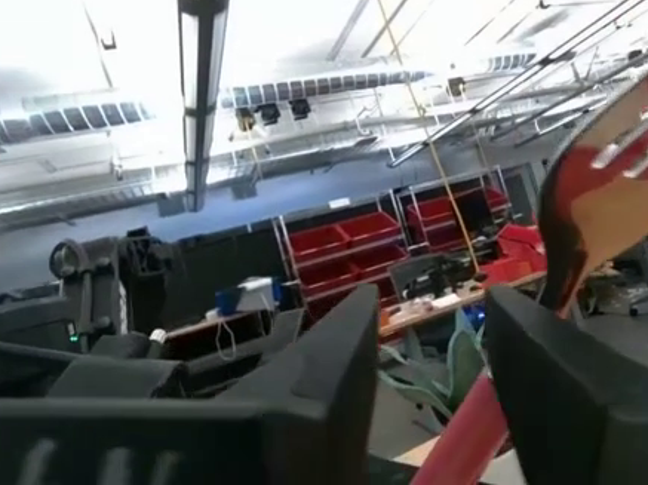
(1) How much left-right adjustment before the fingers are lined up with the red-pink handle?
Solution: 15 millimeters right
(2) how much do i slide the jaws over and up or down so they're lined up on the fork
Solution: 37 millimeters right; 27 millimeters up
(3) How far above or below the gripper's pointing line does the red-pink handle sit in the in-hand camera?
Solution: 48 millimeters down
